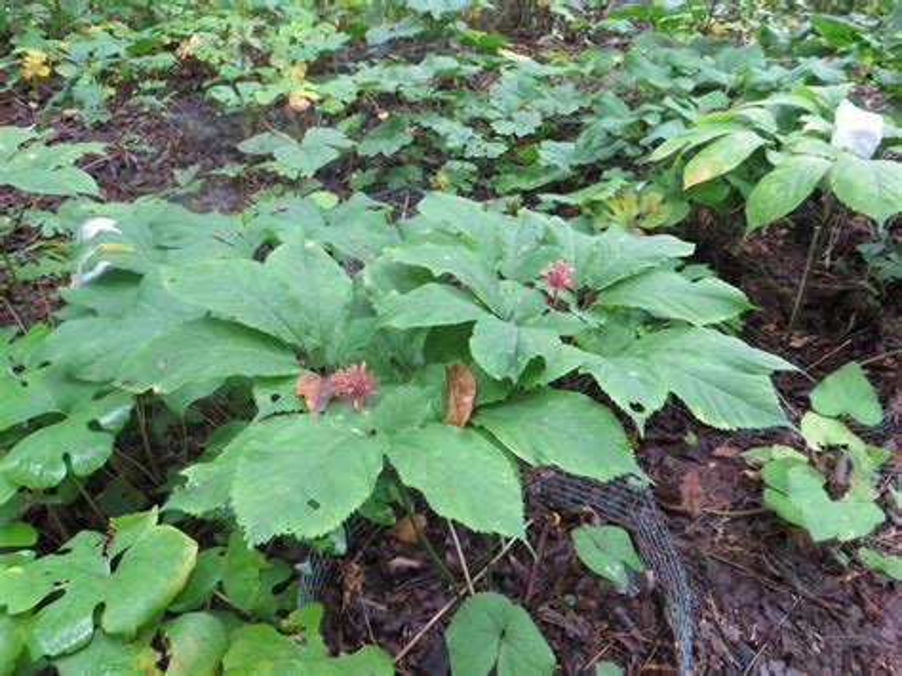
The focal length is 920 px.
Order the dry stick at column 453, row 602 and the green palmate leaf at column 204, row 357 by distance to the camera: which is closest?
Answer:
the green palmate leaf
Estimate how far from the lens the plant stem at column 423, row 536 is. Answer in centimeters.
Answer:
approximately 82.2cm
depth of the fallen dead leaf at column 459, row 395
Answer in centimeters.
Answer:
approximately 76.2cm
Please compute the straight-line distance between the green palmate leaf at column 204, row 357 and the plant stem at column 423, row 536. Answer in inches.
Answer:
approximately 9.8in
